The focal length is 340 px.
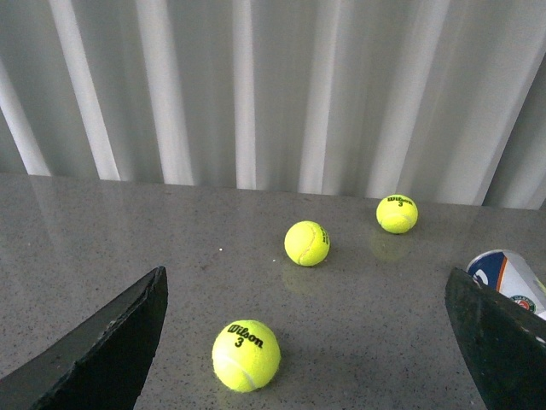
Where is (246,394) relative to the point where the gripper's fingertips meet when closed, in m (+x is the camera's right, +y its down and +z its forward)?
(-0.036, 0.165, 0.240)

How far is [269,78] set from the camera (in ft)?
1.963

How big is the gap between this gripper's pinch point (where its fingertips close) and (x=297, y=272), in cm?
41.2

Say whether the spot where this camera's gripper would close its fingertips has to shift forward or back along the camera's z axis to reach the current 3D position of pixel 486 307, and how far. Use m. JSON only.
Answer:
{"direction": "back", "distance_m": 0.019}

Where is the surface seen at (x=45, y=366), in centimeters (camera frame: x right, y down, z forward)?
(-4.2, 2.9, 6.2)

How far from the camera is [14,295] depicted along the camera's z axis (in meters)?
0.438

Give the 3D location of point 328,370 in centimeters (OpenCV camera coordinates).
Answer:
(6.0, 17.5, 37.0)

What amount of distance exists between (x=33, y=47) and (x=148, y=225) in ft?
1.259

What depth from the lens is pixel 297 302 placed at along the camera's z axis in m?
0.453

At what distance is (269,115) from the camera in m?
0.637

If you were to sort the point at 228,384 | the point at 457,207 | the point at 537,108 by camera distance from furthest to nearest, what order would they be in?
the point at 457,207
the point at 537,108
the point at 228,384

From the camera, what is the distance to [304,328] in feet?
1.369

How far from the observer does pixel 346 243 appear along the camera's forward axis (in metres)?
0.577

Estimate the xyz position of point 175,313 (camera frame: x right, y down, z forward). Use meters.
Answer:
(-0.122, 0.131, 0.427)

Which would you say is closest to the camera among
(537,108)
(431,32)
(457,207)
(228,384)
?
(228,384)

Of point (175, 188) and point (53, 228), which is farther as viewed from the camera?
point (175, 188)

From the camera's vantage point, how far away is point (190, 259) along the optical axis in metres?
0.518

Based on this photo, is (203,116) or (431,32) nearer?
(431,32)

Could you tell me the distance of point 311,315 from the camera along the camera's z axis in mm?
435

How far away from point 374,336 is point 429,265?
0.187 metres

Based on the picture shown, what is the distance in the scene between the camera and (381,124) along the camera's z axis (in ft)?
2.112

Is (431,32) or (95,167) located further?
(95,167)

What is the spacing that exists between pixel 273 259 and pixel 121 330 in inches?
18.09

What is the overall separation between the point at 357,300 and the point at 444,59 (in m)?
0.425

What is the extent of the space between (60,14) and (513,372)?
715mm

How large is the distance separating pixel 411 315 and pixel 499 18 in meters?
0.482

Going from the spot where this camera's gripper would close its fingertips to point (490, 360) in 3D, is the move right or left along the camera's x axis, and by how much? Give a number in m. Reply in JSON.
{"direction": "right", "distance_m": 0.044}
